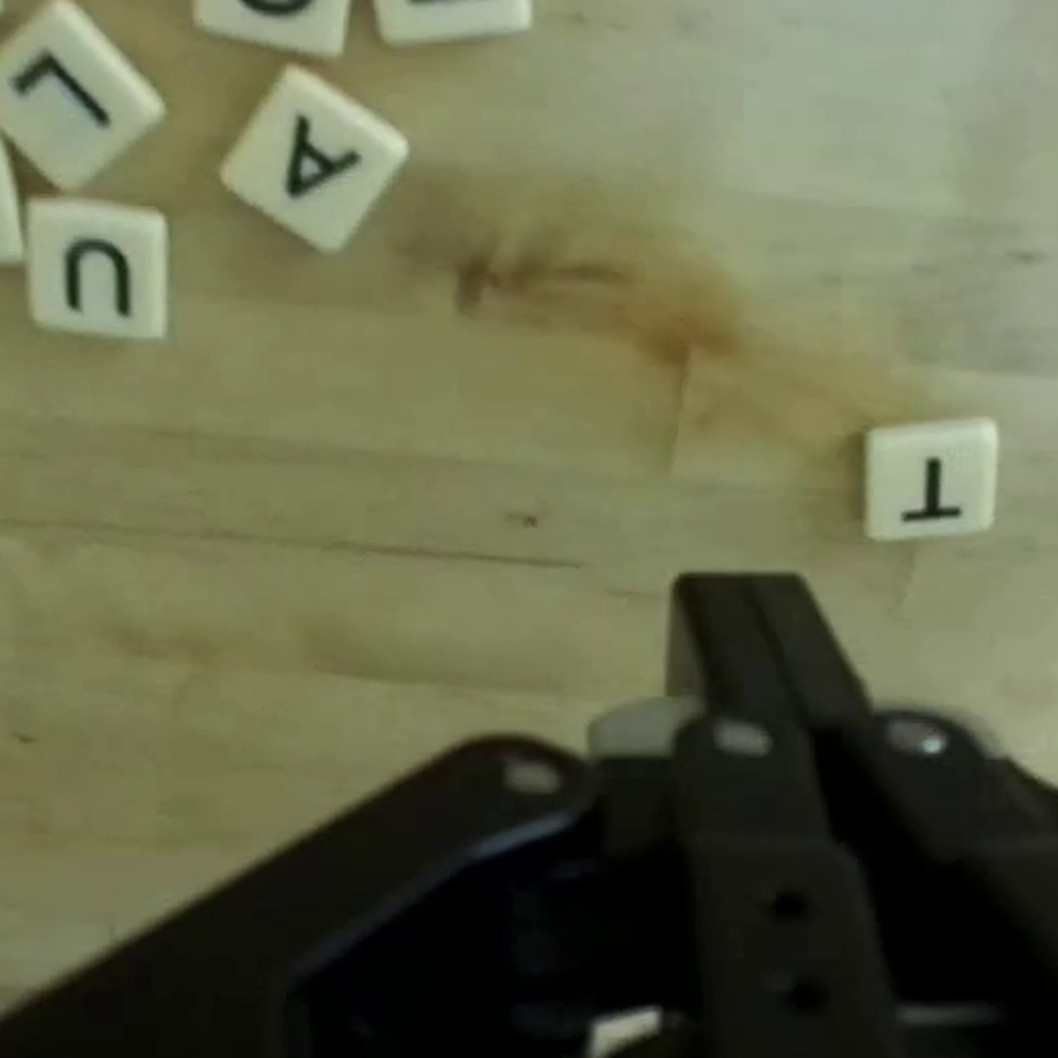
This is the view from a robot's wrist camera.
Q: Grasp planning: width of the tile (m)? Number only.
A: 0.019
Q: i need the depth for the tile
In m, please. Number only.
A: 0.198
